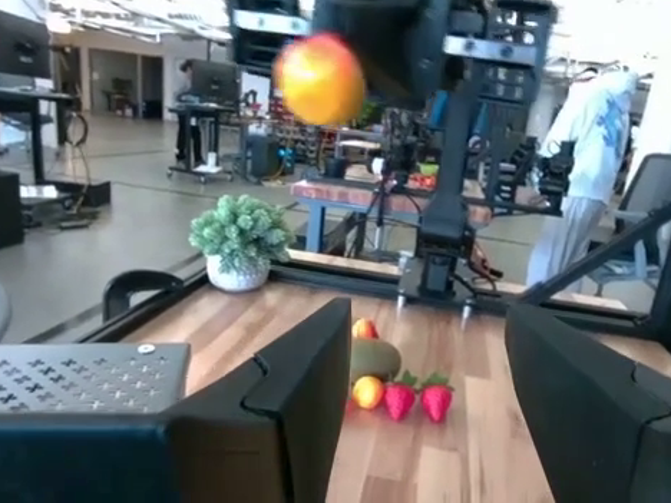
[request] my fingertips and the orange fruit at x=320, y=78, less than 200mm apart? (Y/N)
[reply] Y
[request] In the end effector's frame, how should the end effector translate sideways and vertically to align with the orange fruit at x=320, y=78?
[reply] left 36mm; up 56mm
